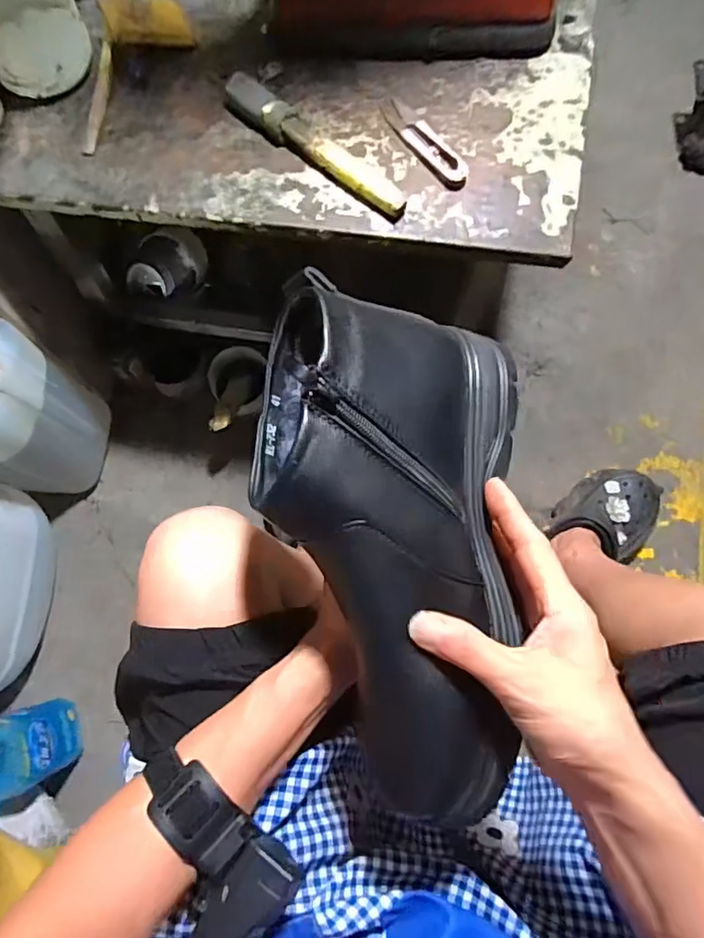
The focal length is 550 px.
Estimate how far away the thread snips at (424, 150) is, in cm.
46.0
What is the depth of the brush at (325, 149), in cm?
46.0
